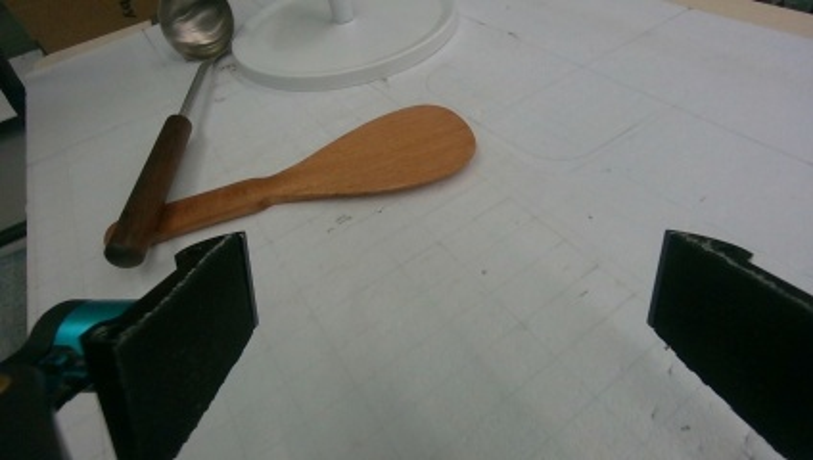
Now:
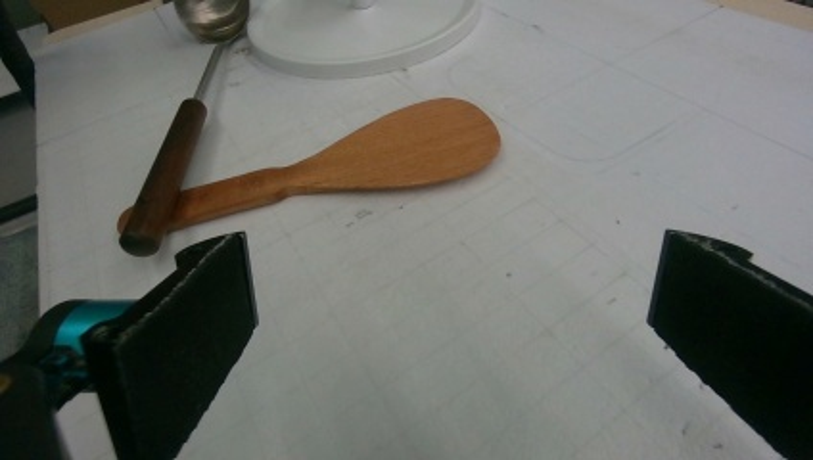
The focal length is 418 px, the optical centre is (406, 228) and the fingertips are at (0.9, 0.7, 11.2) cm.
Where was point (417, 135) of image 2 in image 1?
[395, 141]
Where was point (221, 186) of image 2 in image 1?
[205, 198]
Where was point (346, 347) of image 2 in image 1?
[326, 348]
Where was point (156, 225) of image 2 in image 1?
[141, 237]
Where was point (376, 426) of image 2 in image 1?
[355, 422]
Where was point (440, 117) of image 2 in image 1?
[417, 124]
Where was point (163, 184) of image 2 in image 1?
[148, 198]
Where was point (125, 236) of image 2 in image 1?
[110, 248]
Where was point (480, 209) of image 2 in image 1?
[456, 210]
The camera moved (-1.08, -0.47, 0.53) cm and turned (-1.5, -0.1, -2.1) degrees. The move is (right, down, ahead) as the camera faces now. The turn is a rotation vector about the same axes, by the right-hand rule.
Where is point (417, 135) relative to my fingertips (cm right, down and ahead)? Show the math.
Same point in image 1: (395, 141)
Lens distortion: small
Corrected for the turn = (395, 141) rotated by (1.5, 0.1, 2.1) degrees = (399, 129)
Disparity in x = 399 − 417 = -18 px
Pixels from centre = 399 − 406 = -7 px
Depth = (focal length × move right − pixels from centre × move ahead) / disparity = (418 × (-1.08) − (-7) × 0.53) / (-18) = (-451.44 − (-3.71)) / (-18) = -447.73 / (-18) = 24.9 cm
Right of the camera = (x − centre x) × depth / focal length = (417 − 406) × 24.9 / 418 = 0.7 cm
Down from the camera = (y − centre y) × depth / focal length = (135 − 228) × 24.9 / 418 = -5.5 cm
From the fingertips = (right, down, depth) − fingertips = (0.7, -5.5, 24.9) − (0.9, 0.7, 11.2) = (-0.2, -6.2, 13.7) cm
Between the fingers? no
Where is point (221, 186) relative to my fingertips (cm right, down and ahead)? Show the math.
Same point in image 1: (205, 198)
Lens distortion: small
Corrected for the turn = (205, 198) rotated by (1.5, 0.1, 2.1) degrees = (207, 180)
Disparity in x = 207 − 221 = -14 px
Pixels from centre = 207 − 406 = -199 px
Depth = (focal length × move right − pixels from centre × move ahead) / disparity = (418 × (-1.08) − (-199) × 0.53) / (-14) = (-451.44 − (-105.47)) / (-14) = -345.97 / (-14) = 24.7 cm
Right of the camera = (x − centre x) × depth / focal length = (221 − 406) × 24.7 / 418 = -10.9 cm
Down from the camera = (y − centre y) × depth / focal length = (186 − 228) × 24.7 / 418 = -2.5 cm
From the fingertips = (right, down, depth) − fingertips = (-10.9, -2.5, 24.7) − (0.9, 0.7, 11.2) = (-11.8, -3.2, 13.5) cm
Between the fingers? no
